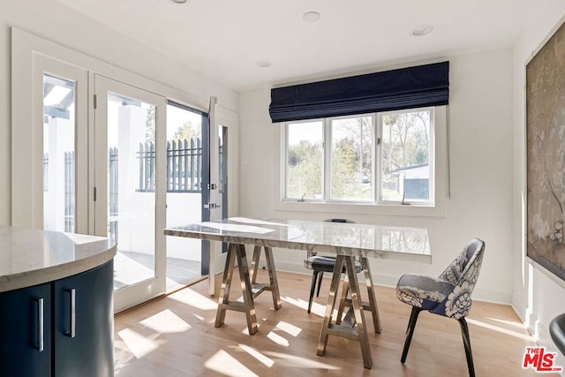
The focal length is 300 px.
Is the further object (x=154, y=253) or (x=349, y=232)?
(x=154, y=253)

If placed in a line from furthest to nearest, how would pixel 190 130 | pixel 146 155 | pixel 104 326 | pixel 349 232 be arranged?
pixel 190 130 → pixel 146 155 → pixel 349 232 → pixel 104 326

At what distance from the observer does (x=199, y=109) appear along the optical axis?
3588mm

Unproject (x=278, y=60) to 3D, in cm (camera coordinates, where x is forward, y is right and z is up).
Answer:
(330, -4, 142)

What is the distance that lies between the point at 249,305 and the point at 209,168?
161 centimetres

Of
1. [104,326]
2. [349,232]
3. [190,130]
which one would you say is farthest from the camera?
[190,130]

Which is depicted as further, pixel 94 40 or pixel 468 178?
pixel 468 178

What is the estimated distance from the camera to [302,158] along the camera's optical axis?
4.04 metres

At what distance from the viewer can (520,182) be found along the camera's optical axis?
8.88 feet

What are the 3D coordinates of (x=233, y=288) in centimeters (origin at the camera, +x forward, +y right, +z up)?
(333, -55, -112)

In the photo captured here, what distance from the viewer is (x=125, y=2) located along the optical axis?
2.22 m

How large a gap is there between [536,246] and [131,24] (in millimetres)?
3692

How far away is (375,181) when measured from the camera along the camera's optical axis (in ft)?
11.6

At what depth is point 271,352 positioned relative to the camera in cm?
207

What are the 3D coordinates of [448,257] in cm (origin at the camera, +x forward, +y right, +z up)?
(320, 178, -74)

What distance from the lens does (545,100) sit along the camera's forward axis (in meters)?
2.06

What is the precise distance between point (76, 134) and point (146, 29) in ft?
3.57

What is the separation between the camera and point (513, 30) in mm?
2621

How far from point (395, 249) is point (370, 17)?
1.90 m

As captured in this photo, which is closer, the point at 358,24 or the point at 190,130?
the point at 358,24

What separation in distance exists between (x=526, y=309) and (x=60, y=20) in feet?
14.3

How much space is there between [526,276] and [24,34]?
14.0 ft

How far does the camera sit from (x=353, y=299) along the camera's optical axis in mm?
1960
